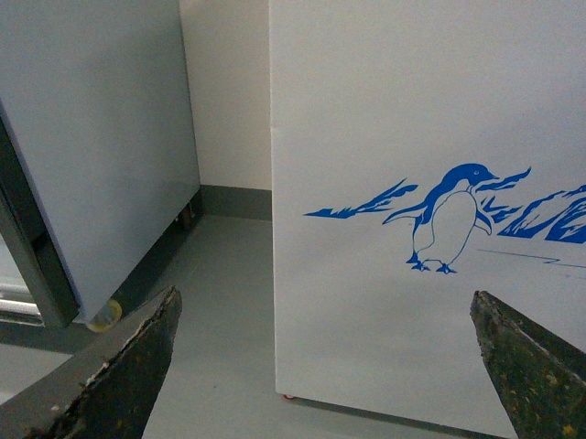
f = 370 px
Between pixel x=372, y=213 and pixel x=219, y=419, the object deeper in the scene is pixel x=219, y=419.
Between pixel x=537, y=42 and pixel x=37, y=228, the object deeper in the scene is pixel x=37, y=228.
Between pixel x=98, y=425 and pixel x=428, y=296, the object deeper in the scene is pixel x=428, y=296.
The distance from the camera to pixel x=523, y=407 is 81 millimeters.
